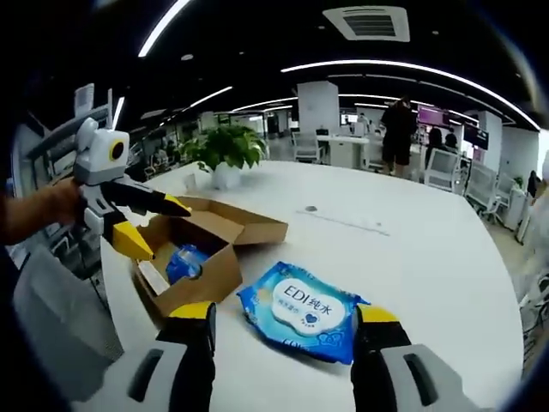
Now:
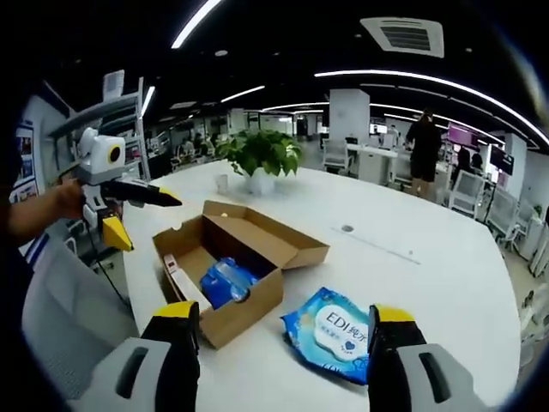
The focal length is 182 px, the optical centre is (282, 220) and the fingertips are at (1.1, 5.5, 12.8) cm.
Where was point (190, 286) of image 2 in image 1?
[155, 274]
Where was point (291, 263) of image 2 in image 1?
[242, 239]
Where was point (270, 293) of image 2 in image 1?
[224, 270]
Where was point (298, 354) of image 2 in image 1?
[257, 331]
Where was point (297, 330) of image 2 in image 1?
[254, 306]
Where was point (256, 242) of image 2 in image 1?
[215, 227]
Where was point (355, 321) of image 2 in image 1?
[315, 292]
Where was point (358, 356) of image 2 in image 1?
[323, 330]
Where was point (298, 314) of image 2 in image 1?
[253, 289]
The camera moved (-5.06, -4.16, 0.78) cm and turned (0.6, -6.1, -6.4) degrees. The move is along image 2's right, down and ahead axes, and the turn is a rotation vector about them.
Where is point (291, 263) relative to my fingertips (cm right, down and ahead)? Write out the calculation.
Match in image 1: (242, 239)
Lens distortion: small
Without the rotation = (242, 239) rotated by (-0.6, 6.1, 6.4) degrees = (260, 237)
Parallax in x = 260 - 291 = -31 px
Pixels from centre = 260 - 282 = -22 px
Depth = (focal length * move right - pixels from centre * move ahead) / parallax = (182 * (-5.06) - (-22) * 0.78) / (-31) = (-920.92 - (-17.16)) / (-31) = -903.76 / (-31) = 29.2 cm
Right of the camera: about 1.4 cm
Down from the camera: about 7.1 cm
Offset = (right, down, depth) - fingertips = (1.4, 7.1, 29.2) - (1.1, 5.5, 12.8) = (0.3, 1.6, 16.4) cm
Between the fingers? no
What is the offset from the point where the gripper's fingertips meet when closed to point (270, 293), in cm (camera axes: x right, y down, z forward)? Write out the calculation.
Match in image 1: (224, 270)
Lens distortion: too large to triangulate
Depth: about 27.7 cm
Right of the camera: about -2.0 cm
Down from the camera: about 11.9 cm
Offset = (right, down, depth) - fingertips = (-2.0, 11.9, 27.7) - (1.1, 5.5, 12.8) = (-3.1, 6.4, 14.9) cm
Between the fingers? no
